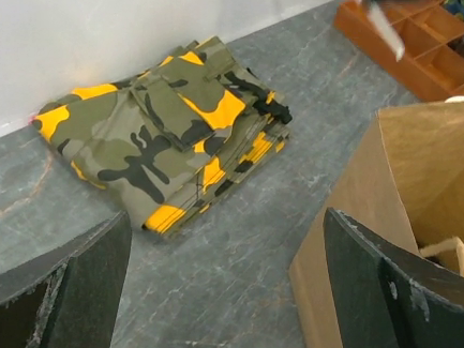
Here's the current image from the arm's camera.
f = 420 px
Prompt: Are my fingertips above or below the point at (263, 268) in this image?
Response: above

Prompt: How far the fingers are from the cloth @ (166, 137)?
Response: around 43.7 cm

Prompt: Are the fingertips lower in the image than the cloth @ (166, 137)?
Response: yes

